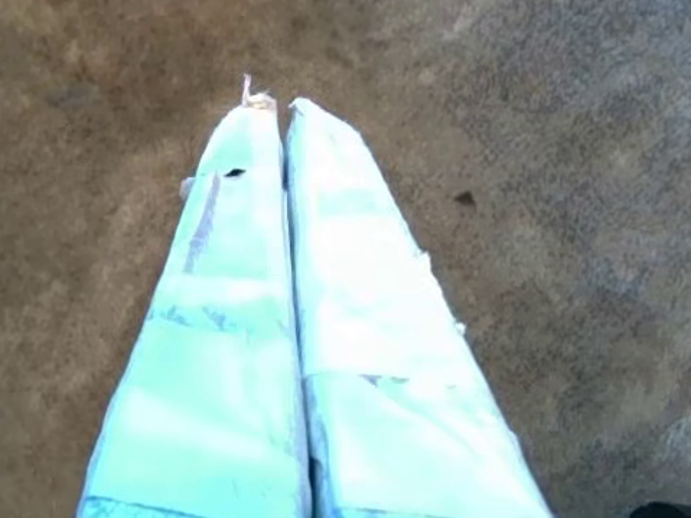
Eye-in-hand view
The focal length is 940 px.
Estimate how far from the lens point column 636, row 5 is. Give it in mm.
738 mm

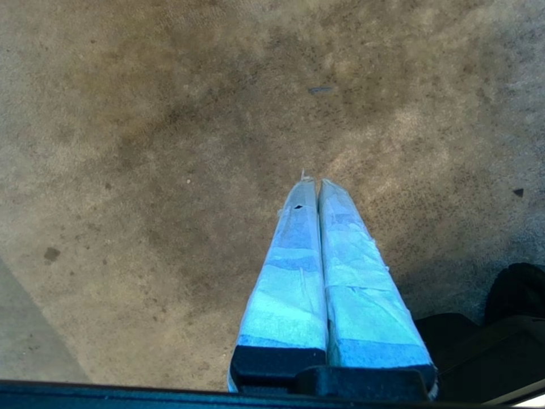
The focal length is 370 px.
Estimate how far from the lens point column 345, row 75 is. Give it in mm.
438 mm

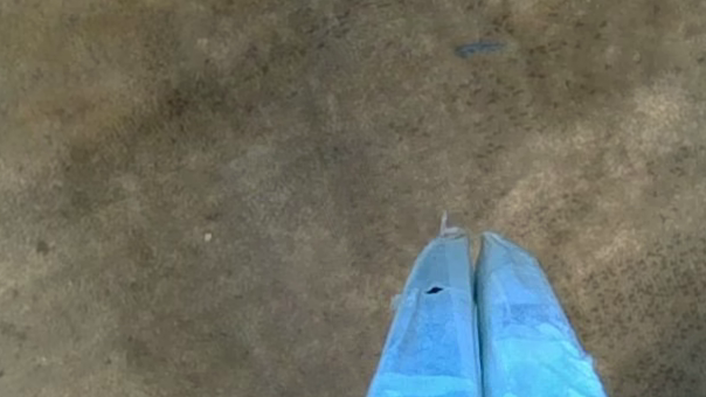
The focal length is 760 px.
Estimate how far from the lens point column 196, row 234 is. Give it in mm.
487 mm

